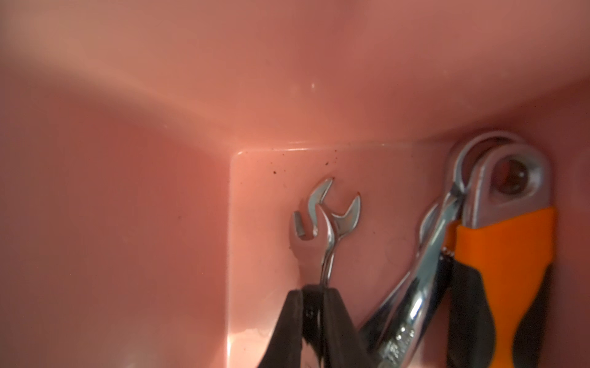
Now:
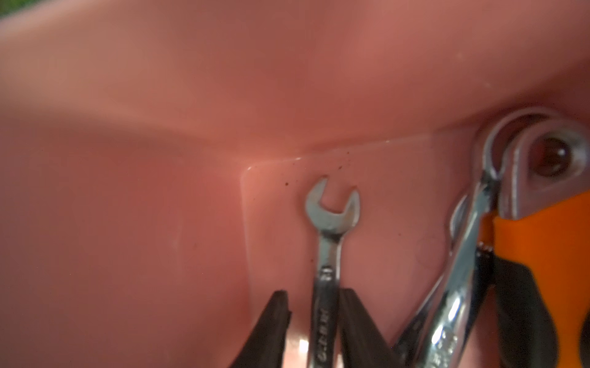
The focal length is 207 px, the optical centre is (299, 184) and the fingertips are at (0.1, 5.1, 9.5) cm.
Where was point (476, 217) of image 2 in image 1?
[444, 225]
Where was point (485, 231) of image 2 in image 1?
[450, 237]
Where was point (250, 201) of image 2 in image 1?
[237, 185]
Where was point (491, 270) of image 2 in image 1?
[450, 273]
